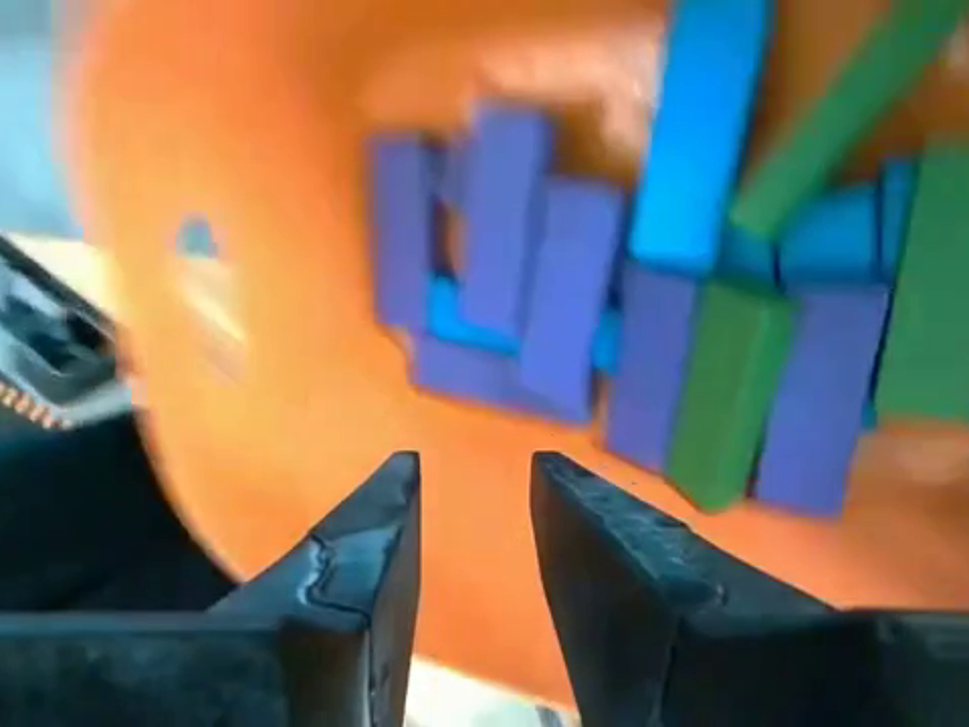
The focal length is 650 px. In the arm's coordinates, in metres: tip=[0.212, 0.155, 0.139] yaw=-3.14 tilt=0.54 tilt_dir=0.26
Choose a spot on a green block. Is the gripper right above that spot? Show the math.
Green block: at (743, 320)
Where the gripper would land: (654, 259)
Gap right in the picture ~ 0.030 m
Gap up in the picture ~ -0.014 m
Picture right, in the arm's axes = (cos(yaw), sin(yaw)) = (cos(-3.14), sin(-3.14)) = (-1.000, -0.002)
Picture up, in the arm's axes = (-sin(yaw), cos(yaw)) = (0.002, -1.000)
Move = gap right * picture right + gap up * picture up = 0.030 * (-1.000, -0.002) + (-0.014) * (0.002, -1.000) = (-0.030, 0.014) m
New position = tip + move = (0.212, 0.155) + (-0.030, 0.014) = (0.182, 0.169) m
Length of the move = sqrt((-0.030)**2 + 0.014**2) = 0.033 m
Lined up (within 0.02 m)? 0.033 >= 0.02, so no
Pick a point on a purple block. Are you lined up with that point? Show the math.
Purple block: at (816, 417)
Where the gripper would land: (654, 259)
Gap right in the picture ~ 0.056 m
Gap up in the picture ~ -0.040 m
Picture right, in the arm's axes = (cos(yaw), sin(yaw)) = (cos(-3.14), sin(-3.14)) = (-1.000, -0.002)
Picture up, in the arm's axes = (-sin(yaw), cos(yaw)) = (0.002, -1.000)
Move = gap right * picture right + gap up * picture up = 0.056 * (-1.000, -0.002) + (-0.040) * (0.002, -1.000) = (-0.056, 0.040) m
New position = tip + move = (0.212, 0.155) + (-0.056, 0.040) = (0.156, 0.195) m
Length of the move = sqrt((-0.056)**2 + 0.040**2) = 0.069 m
Lined up (within 0.02 m)? 0.069 >= 0.02, so no
